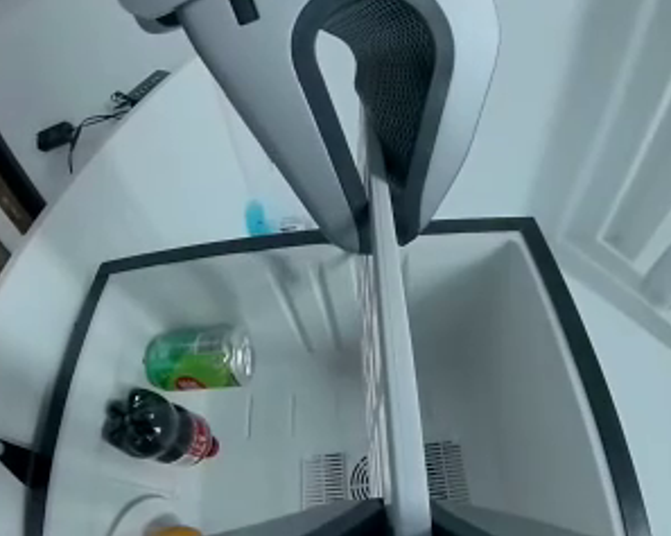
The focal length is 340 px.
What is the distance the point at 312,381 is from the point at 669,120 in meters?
1.15

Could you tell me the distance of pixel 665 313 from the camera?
2.364ft

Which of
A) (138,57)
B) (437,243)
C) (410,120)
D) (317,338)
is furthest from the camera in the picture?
(138,57)

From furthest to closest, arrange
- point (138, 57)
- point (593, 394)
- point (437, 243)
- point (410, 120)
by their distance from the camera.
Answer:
point (138, 57)
point (437, 243)
point (593, 394)
point (410, 120)

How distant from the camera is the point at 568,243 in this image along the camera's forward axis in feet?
3.15

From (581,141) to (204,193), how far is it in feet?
3.05

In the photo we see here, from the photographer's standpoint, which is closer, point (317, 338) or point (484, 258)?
point (484, 258)

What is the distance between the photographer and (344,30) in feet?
0.40

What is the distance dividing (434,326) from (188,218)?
0.43 metres

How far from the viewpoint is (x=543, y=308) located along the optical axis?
0.733 feet

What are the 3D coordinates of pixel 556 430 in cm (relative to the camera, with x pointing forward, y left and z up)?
(19.2, -15.8, -11.4)

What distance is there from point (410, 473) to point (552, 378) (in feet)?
0.61

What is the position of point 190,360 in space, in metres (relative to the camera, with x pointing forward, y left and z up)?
(0.307, 0.138, -0.083)

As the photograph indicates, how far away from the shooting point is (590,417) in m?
0.16

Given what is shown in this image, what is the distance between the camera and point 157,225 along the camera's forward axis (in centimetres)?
46.5

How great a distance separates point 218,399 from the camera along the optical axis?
0.38 meters

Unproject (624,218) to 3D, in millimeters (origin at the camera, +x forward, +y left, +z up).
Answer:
(903, -949, 208)

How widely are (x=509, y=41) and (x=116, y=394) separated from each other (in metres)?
0.91

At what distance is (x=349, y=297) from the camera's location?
342mm

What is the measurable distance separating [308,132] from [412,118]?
0.04 m

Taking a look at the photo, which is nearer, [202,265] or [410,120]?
[410,120]

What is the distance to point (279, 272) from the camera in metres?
0.31

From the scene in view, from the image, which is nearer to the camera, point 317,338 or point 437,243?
point 437,243
